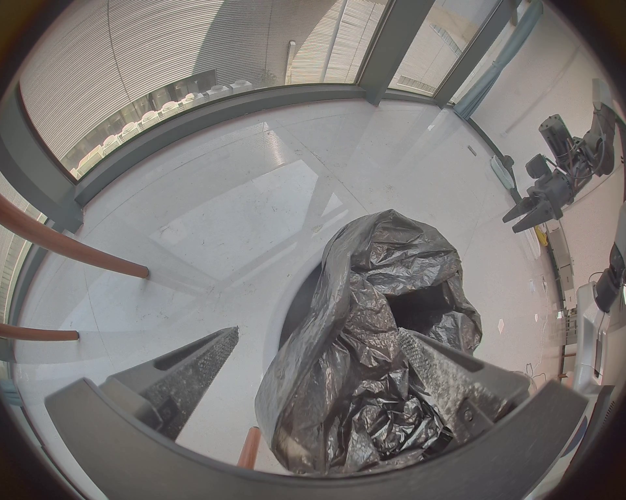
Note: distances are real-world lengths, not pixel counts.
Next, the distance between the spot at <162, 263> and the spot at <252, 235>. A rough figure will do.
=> Roughly 0.23 m
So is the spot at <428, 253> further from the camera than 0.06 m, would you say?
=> Yep
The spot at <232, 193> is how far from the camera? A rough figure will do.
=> Roughly 0.40 m
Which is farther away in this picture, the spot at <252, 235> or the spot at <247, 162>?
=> The spot at <247, 162>
